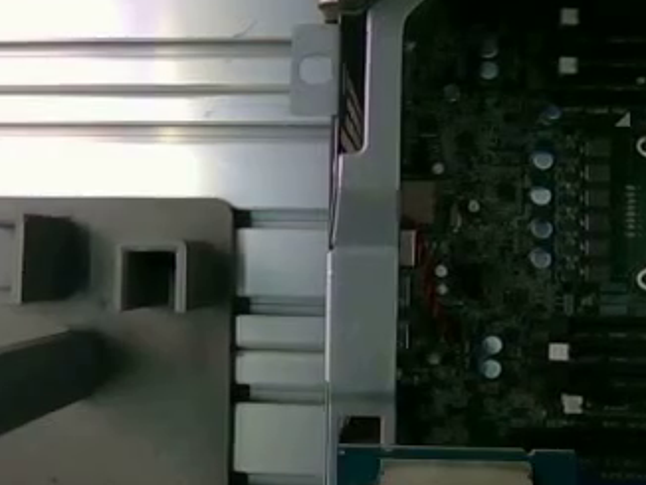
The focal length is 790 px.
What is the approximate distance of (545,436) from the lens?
323 millimetres

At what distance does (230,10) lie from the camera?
0.360 meters

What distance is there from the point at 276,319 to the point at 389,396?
17.7 centimetres

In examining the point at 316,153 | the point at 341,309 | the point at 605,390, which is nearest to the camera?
the point at 341,309

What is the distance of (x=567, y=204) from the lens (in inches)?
12.66

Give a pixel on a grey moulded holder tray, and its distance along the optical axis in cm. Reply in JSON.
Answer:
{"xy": [10, 408], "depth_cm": 28.4}

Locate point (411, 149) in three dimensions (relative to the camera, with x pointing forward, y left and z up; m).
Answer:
(0.329, -0.037, 0.040)

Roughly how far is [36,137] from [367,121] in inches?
8.86

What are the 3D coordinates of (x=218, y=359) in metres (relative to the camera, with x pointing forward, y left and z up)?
(0.356, 0.046, -0.052)

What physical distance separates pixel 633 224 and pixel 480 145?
2.77 inches

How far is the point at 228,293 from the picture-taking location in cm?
35.6

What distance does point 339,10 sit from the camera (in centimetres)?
20.0

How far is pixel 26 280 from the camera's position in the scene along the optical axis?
32.9 cm

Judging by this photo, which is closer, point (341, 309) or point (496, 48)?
point (341, 309)

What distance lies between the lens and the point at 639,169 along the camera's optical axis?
0.318 m

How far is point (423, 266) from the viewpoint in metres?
0.324

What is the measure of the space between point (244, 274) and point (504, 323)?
117 mm

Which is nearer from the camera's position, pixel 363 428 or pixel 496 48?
pixel 363 428

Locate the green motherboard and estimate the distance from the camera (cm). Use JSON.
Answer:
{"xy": [504, 212], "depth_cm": 32.5}
